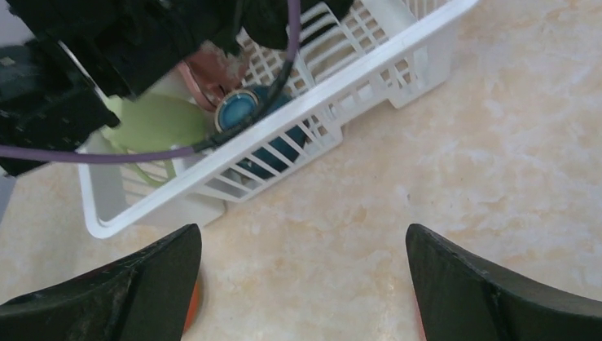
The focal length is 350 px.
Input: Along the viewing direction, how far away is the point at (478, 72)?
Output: 397 millimeters
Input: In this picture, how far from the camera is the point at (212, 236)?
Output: 468 millimeters
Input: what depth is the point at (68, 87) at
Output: 251 millimeters
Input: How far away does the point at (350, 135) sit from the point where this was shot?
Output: 436 millimeters
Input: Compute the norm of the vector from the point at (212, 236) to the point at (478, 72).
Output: 384 millimeters
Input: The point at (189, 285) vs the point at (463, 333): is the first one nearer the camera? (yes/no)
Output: no
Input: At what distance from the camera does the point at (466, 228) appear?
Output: 350 millimeters
